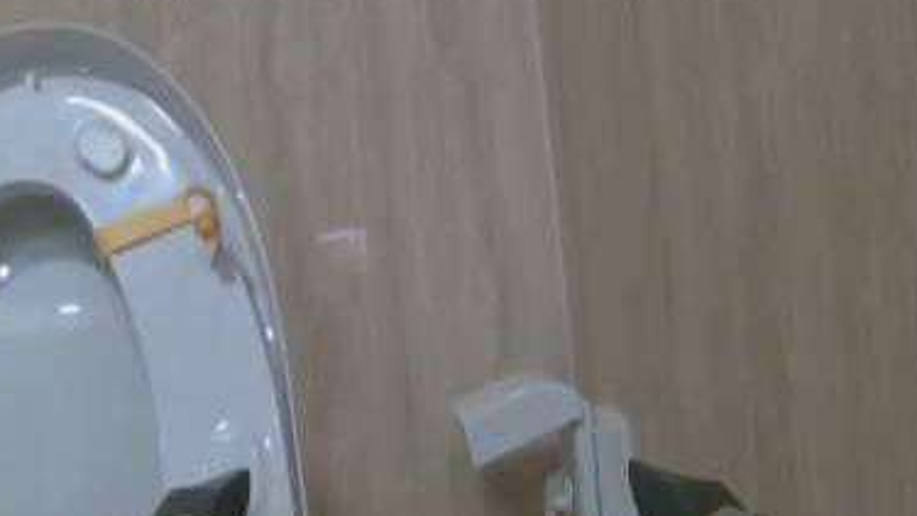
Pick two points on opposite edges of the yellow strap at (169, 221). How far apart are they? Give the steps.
Physical size ≈ 8.7 cm
Opposite edges: (97, 230), (218, 215)
Size in the image = √((218 − 97)² + (230 − 215)²) = 122 px
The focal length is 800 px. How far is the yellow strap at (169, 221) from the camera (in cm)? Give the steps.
Depth = focal length × physical size / size in the image = 800 × 8.7 / 122 = 57.0 cm
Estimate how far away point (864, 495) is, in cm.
42.7
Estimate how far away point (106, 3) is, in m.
0.850
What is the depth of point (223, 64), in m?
0.857
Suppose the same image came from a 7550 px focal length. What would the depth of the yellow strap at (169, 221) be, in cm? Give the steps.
Depth = focal length × physical size / size in the image = 7550 × 8.7 / 122 = 538.4 cm
